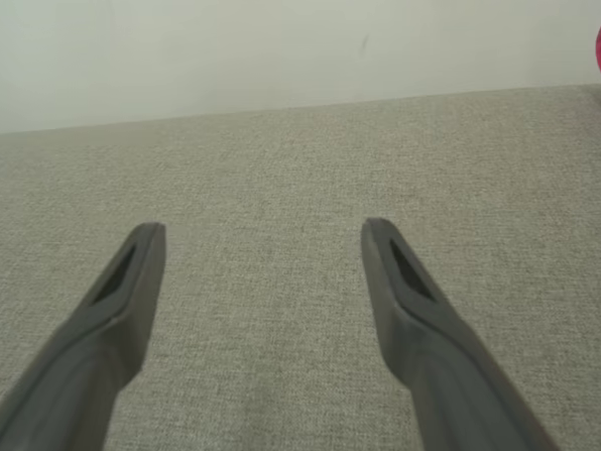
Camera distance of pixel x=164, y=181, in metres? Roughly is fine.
Approximately 0.30 m.
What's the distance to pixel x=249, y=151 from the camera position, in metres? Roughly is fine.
I'd say 0.32 m.
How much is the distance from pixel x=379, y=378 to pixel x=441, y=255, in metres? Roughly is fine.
Around 0.06 m, point to point.
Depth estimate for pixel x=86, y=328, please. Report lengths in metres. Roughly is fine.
Roughly 0.08 m from the viewpoint.
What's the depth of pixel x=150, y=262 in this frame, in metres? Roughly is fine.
That's 0.09 m.
